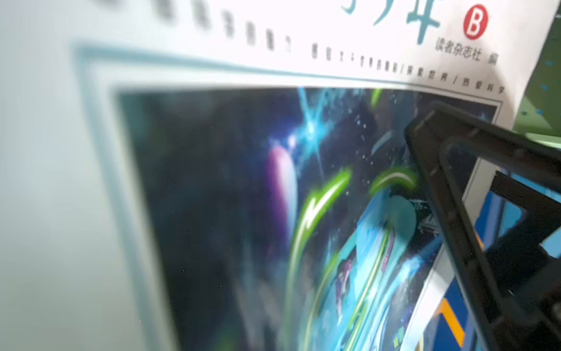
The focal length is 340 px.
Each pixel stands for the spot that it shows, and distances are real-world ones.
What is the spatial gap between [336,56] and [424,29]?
36 millimetres

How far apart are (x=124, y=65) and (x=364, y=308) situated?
11.7 cm

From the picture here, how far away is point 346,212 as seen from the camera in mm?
103

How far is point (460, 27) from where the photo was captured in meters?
0.10

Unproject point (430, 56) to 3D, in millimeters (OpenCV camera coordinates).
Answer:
(46, -34, 101)

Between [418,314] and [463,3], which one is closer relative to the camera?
[463,3]

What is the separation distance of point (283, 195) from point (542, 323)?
0.245ft

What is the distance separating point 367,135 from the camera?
97mm

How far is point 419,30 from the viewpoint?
92 millimetres

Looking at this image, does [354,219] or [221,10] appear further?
[354,219]

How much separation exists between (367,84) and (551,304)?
7.5 centimetres

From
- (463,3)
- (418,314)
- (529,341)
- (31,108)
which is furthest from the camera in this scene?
(418,314)

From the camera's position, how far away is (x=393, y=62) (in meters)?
0.09

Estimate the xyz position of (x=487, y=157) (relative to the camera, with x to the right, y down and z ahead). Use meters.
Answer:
(0.063, -0.005, 0.095)

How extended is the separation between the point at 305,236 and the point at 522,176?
0.07 meters

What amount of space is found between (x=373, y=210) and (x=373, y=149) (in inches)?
0.92

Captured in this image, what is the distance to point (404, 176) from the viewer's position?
121 mm

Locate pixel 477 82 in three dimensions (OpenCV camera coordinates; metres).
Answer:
(0.074, -0.033, 0.119)

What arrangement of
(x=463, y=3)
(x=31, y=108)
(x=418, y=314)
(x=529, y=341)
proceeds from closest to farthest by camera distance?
1. (x=31, y=108)
2. (x=529, y=341)
3. (x=463, y=3)
4. (x=418, y=314)

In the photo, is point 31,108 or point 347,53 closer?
point 31,108

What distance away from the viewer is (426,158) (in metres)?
0.10

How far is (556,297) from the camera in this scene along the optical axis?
7.9 cm

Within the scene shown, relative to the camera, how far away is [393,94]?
0.10 m
